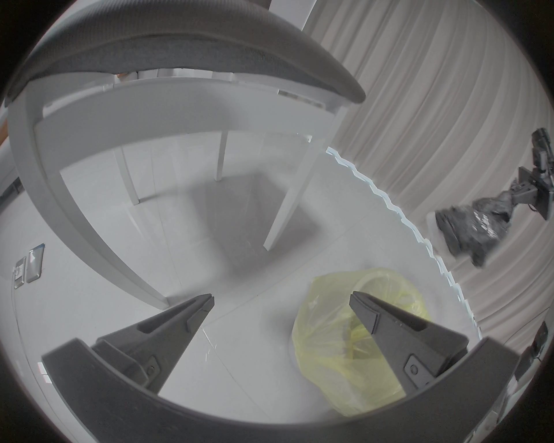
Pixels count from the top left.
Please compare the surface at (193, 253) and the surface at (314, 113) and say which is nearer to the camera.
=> The surface at (314, 113) is the nearer one.
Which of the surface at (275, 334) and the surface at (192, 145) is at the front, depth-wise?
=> Looks like the surface at (275, 334).
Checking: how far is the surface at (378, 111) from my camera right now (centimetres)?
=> 93.7 cm or so.
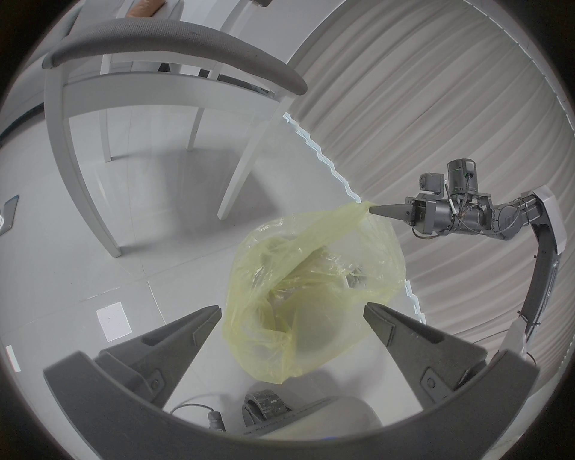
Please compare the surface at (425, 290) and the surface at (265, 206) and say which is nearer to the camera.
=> The surface at (265, 206) is the nearer one.
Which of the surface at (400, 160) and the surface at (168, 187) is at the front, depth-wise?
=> Looks like the surface at (168, 187).
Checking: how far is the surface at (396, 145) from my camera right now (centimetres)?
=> 100.1 cm or so.
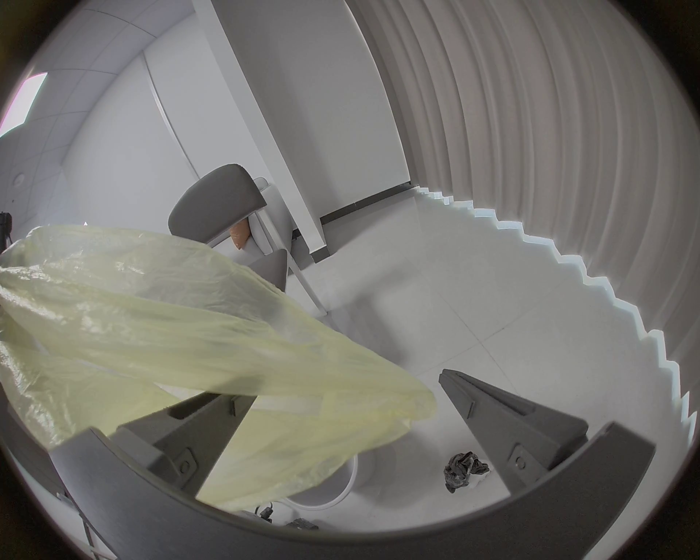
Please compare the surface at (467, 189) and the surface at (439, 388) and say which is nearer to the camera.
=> The surface at (439, 388) is the nearer one.
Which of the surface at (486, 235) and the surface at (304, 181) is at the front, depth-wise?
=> Looks like the surface at (486, 235).
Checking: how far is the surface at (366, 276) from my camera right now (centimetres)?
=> 108.5 cm or so.
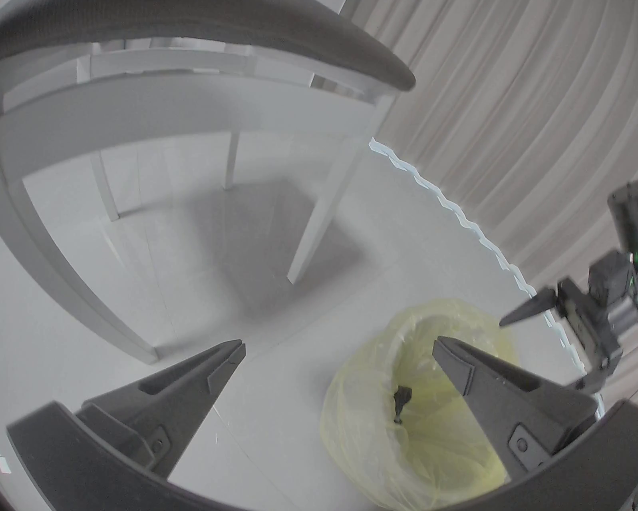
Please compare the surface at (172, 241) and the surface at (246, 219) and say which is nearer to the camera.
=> The surface at (172, 241) is the nearer one.
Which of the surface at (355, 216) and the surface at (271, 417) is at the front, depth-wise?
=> Looks like the surface at (271, 417).
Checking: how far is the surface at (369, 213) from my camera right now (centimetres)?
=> 78.2 cm or so.
